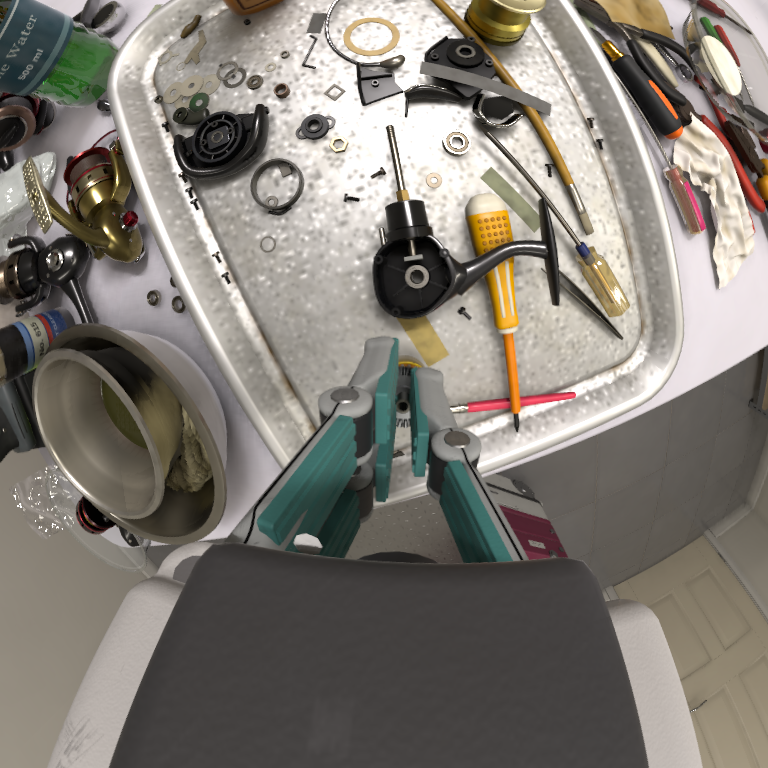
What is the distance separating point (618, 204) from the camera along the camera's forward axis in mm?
166

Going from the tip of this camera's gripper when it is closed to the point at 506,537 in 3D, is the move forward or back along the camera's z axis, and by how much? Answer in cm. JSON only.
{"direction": "back", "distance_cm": 6.7}

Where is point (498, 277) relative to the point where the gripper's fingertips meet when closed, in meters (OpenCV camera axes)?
(0.055, -0.066, 0.041)

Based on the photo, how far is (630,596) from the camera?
55.50 inches

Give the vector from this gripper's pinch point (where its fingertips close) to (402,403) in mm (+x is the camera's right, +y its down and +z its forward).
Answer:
(1, 0, 20)

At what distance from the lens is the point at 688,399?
1.044 meters

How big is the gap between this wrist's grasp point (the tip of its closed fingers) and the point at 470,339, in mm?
91

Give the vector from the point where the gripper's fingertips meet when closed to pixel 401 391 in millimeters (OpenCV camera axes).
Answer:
(0, -5, 20)

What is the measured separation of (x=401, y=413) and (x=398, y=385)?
1.4 cm

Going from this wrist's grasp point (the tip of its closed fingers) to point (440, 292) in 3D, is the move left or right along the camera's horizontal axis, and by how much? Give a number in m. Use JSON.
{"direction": "right", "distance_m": 0.024}

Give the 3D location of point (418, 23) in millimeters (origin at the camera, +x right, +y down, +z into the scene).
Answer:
(21, -220, 123)

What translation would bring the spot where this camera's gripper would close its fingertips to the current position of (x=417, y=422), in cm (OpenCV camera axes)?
(0.3, 0.4, -2.7)

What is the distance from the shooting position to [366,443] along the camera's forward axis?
93mm

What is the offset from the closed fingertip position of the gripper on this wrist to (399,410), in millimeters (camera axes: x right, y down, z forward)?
(-1, 3, 13)

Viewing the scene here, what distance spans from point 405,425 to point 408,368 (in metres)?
0.027

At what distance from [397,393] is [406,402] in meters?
0.010

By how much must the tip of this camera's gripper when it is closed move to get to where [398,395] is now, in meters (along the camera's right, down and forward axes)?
(-0.001, -0.003, 0.017)

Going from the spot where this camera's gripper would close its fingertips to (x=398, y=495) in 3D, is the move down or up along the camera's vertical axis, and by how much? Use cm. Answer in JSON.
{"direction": "down", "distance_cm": 6.8}

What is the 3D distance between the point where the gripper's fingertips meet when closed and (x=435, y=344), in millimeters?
82

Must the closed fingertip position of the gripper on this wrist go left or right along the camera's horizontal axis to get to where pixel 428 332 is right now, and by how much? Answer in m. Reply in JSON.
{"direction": "right", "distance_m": 0.019}
